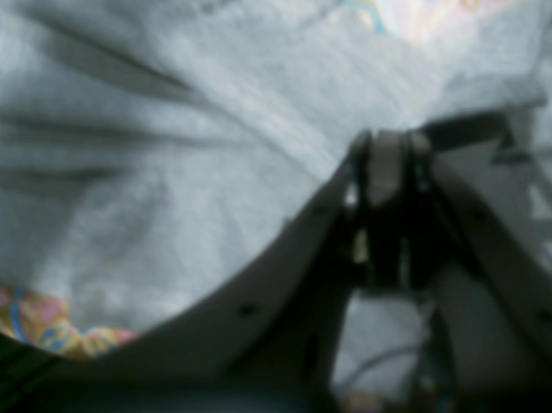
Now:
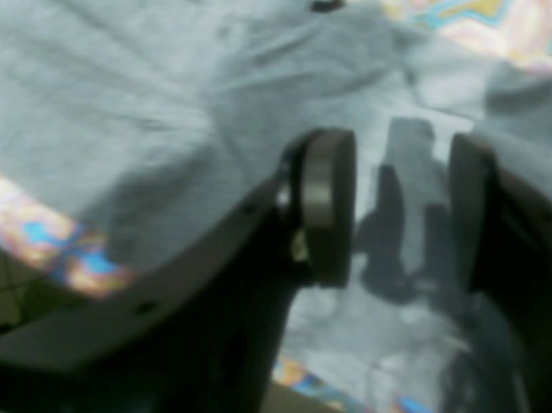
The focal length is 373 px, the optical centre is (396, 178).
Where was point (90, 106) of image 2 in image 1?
out of view
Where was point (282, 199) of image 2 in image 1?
on the gripper
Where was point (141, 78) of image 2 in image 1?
out of view
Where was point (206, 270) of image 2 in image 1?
on the gripper
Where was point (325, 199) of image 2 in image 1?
moved
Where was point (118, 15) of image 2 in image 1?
out of view
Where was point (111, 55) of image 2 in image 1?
out of view
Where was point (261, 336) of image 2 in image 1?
on the gripper
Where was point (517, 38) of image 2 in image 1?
out of view
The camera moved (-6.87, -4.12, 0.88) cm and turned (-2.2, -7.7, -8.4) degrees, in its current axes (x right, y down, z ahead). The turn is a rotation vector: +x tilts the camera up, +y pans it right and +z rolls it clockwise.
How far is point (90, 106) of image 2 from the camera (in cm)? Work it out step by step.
In image 1: out of view, so can't triangulate
Estimated depth: about 20.2 cm
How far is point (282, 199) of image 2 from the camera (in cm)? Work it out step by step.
In image 1: it moves with the camera, so can't triangulate
Estimated depth: about 8.7 cm
